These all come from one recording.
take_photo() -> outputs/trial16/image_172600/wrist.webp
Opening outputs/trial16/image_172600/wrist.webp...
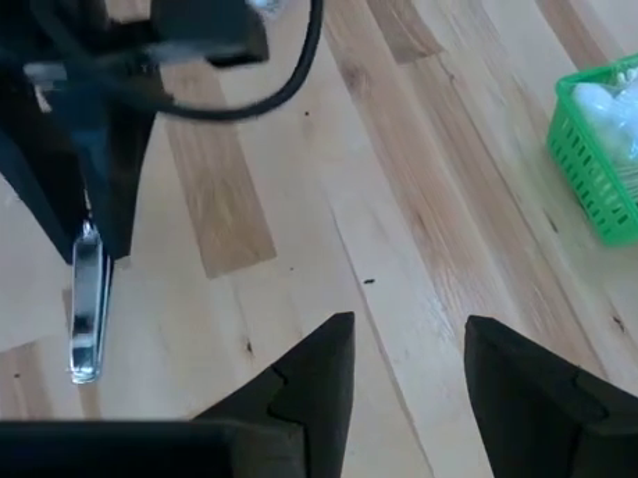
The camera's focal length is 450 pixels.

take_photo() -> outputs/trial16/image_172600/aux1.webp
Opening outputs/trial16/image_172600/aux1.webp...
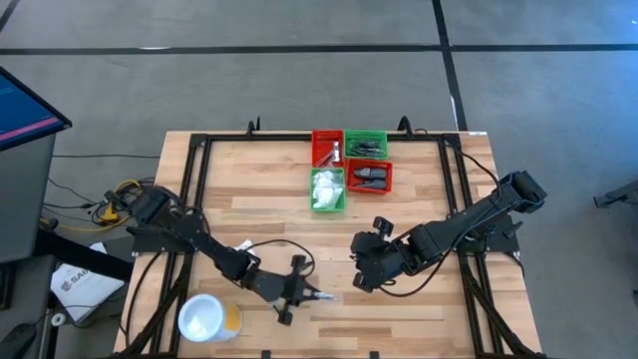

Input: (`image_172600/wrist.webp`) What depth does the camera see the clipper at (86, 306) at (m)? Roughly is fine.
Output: 0.19
